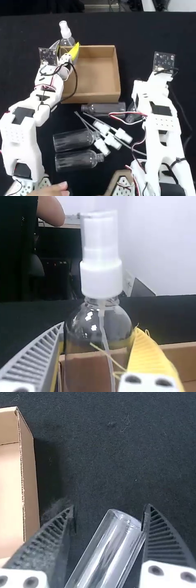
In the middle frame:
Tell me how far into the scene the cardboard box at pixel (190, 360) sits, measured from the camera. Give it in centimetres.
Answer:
Its depth is about 19.6 centimetres.
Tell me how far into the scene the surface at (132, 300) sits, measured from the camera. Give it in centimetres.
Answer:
Its depth is about 35.5 centimetres.
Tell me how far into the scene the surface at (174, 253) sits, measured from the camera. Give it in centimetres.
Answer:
Its depth is about 107.0 centimetres.
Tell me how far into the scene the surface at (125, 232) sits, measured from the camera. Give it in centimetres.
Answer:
Its depth is about 160.8 centimetres.
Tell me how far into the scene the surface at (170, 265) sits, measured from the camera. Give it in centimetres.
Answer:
Its depth is about 111.3 centimetres.
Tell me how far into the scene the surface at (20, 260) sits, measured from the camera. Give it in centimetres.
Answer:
Its depth is about 63.1 centimetres.
